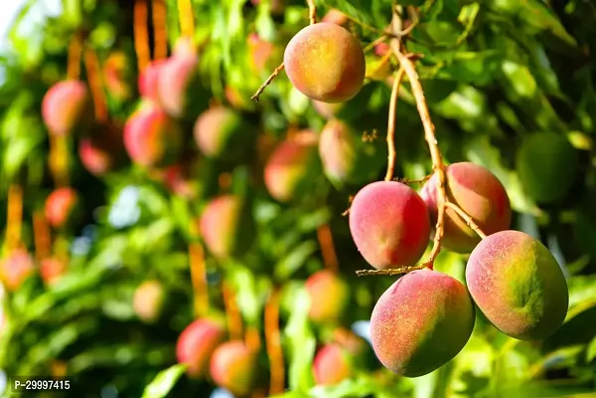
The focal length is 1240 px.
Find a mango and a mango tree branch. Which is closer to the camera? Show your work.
Mango: at (421, 322), depth: about 101.4 cm
Mango tree branch: at (392, 124), depth: about 114.8 cm
Compare the depths: 101.4 < 114.8
Answer: mango
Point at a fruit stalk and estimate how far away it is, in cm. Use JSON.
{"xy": [428, 138], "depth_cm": 108.9}
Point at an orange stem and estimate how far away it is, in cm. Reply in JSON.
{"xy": [199, 279], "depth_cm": 214.4}
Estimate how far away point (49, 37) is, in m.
2.540
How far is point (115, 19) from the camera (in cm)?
250.7
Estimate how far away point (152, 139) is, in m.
2.024
